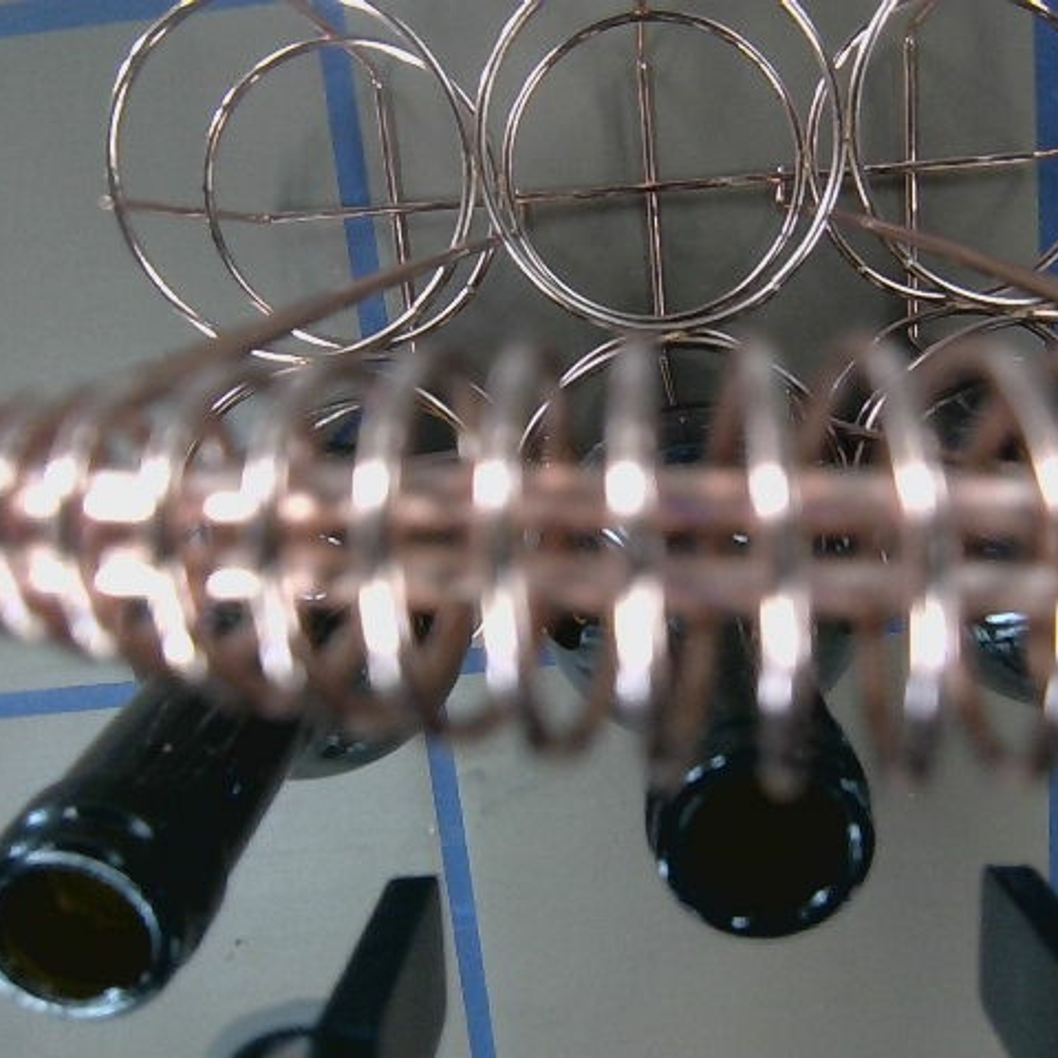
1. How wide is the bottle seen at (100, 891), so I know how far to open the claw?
about 0.026 m
